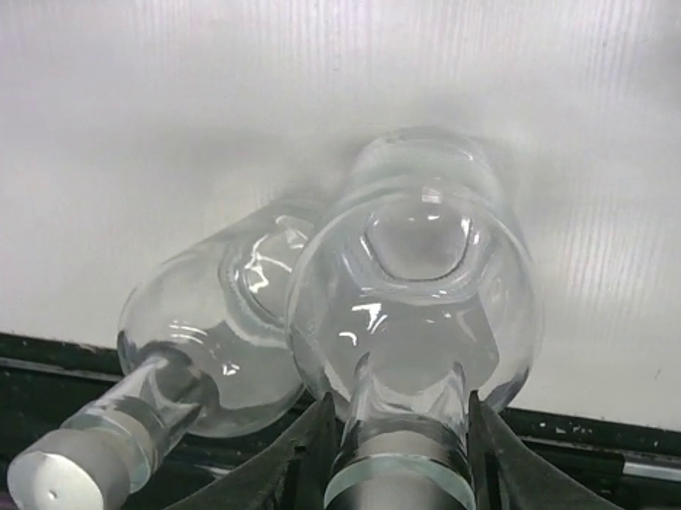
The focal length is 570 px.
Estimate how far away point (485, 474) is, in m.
0.100
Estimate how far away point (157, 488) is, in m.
0.487
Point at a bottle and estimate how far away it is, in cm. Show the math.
Pixel: (207, 359)
Edges: (130, 295), (216, 437)
Span in pixels = √((216 − 130)² + (437 − 295)²) = 166 px
Actual span ≈ 7.4 cm
Depth = focal length × actual span ÷ span in pixels = 570 × 7.4 ÷ 166 = 25.4 cm
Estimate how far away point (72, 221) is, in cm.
39.9
